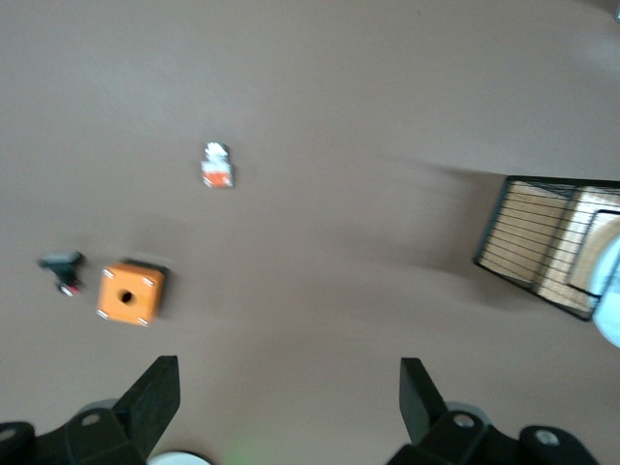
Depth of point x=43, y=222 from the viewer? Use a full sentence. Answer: The distance from the camera to point x=43, y=222 is 58.3 cm.
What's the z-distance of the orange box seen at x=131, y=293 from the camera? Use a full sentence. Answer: The distance between the camera and the orange box seen at x=131, y=293 comes out to 56.6 cm.
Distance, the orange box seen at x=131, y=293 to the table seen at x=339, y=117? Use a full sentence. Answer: The vector from the orange box seen at x=131, y=293 to the table seen at x=339, y=117 has a length of 41.7 cm.
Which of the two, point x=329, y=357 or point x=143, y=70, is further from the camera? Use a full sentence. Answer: Of point x=329, y=357 and point x=143, y=70, the more remote from the camera is point x=329, y=357.
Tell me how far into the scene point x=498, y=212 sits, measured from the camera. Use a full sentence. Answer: The camera sees point x=498, y=212 at a depth of 62.2 cm.
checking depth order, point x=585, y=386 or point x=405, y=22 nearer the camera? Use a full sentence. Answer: Comparing point x=585, y=386 with point x=405, y=22, the nearer to the camera is point x=405, y=22.
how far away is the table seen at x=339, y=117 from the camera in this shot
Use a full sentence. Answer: The distance from the camera to the table seen at x=339, y=117 is 58.3 cm.
